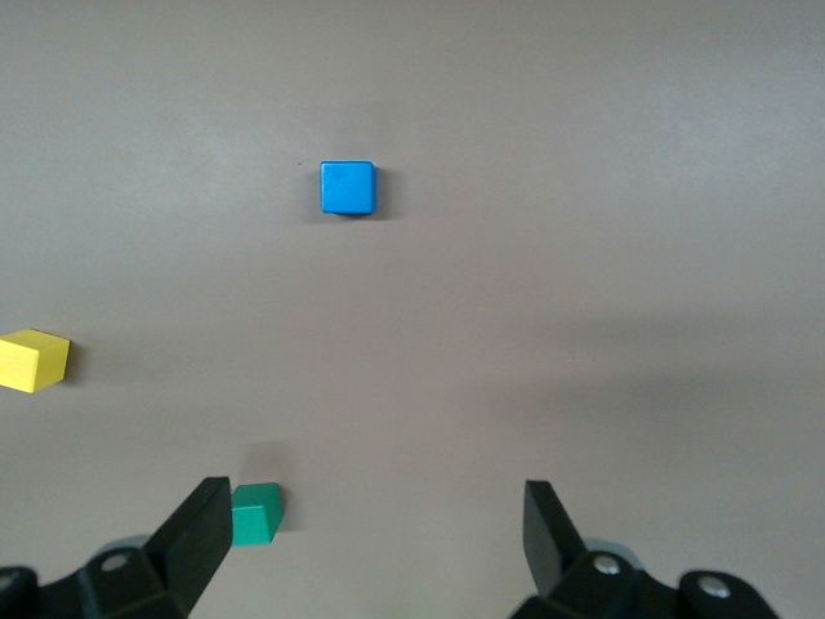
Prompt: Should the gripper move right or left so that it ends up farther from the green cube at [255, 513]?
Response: Right.

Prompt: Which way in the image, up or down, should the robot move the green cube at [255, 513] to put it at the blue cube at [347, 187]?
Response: Up.

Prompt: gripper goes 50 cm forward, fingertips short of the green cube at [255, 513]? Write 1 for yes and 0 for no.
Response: 0

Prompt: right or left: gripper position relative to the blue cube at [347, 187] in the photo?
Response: Right.

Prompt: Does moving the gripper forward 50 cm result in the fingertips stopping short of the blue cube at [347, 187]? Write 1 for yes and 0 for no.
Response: 0

